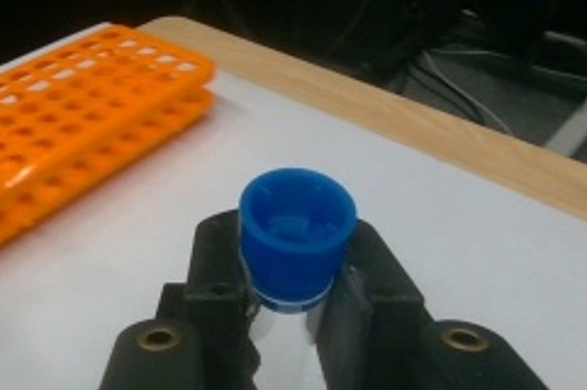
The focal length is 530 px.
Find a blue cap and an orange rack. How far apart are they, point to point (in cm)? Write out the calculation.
Blue cap: at (298, 218), depth ≈ 9.1 cm
Orange rack: at (37, 132), depth ≈ 34.6 cm
Gap in the image plane ≈ 15.0 cm
Depth gap = 34.6 - 9.1 = 25.5 cm
Total distance = sqrt(gap in the image plane^2 + depth gap^2) = sqrt(15.0^2 + 25.5^2) = 29.6 cm
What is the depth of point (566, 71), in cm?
172.5
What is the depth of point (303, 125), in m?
0.429
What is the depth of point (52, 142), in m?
0.341
